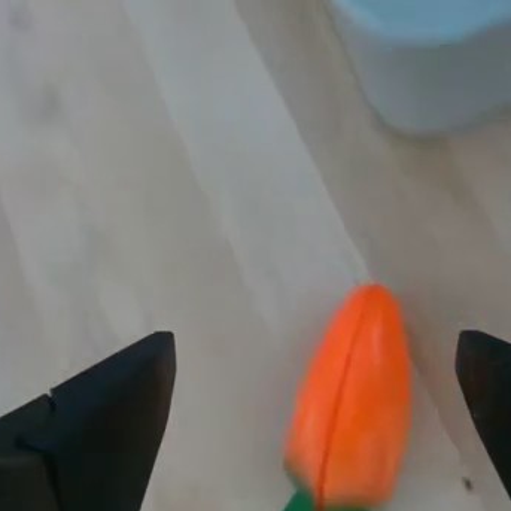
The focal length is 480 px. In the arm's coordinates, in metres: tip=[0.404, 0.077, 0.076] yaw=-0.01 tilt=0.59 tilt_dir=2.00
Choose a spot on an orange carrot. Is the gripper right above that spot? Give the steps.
Orange carrot: at (350, 401)
Going straight down, the gripper lands at: (350, 358)
Error right in the picture ≈ 0.000 m
Error up in the picture ≈ -0.014 m
Picture right, in the arm's axes = (cos(yaw), sin(yaw)) = (cos(-0.01), sin(-0.01)) = (1.000, -0.010)
Picture up, in the arm's axes = (-sin(yaw), cos(yaw)) = (0.010, 1.000)
Move = error right * picture right + error up * picture up = 0.000 * (1.000, -0.010) + (-0.014) * (0.010, 1.000) = (0.000, -0.014) m
New position = tip + move = (0.404, 0.077) + (0.000, -0.014) = (0.404, 0.063) m
Distance to move = sqrt(0.000^2 + (-0.014)^2) = 0.014 m
Lined up (within 0.02 m)? 0.014 < 0.02, so yes
